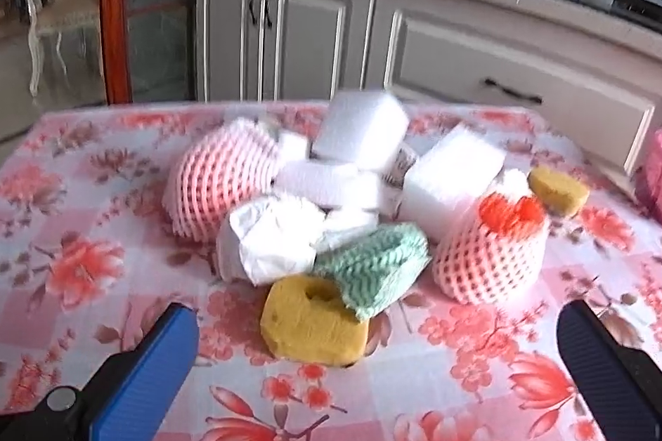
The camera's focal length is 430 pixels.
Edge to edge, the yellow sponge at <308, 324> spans 6.7 cm.
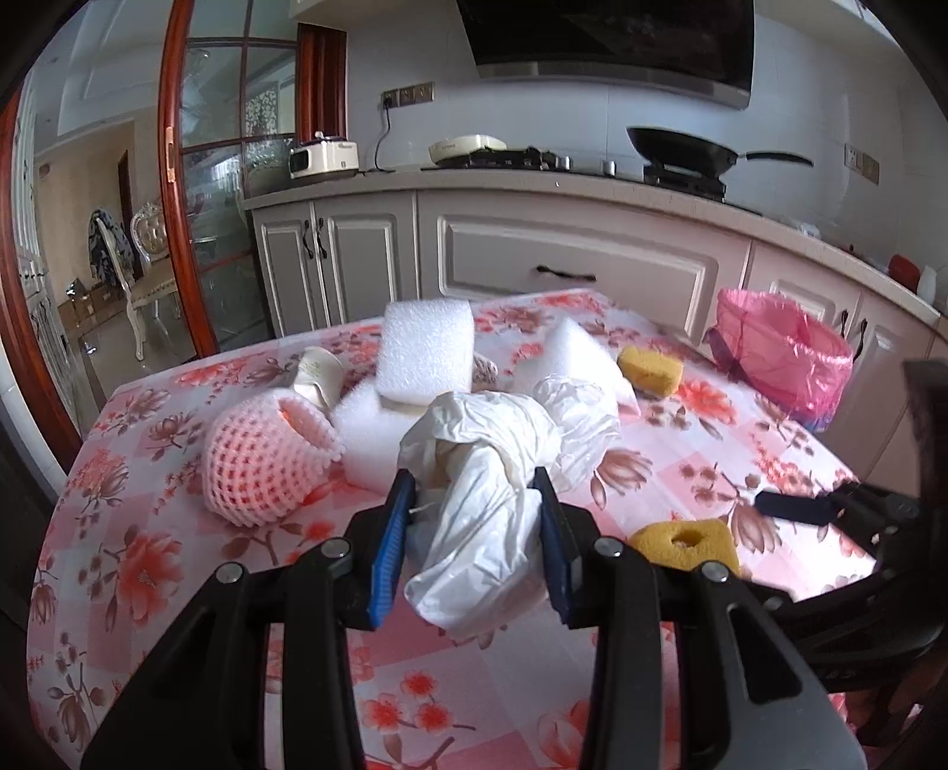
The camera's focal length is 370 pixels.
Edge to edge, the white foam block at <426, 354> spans 6.6 cm.
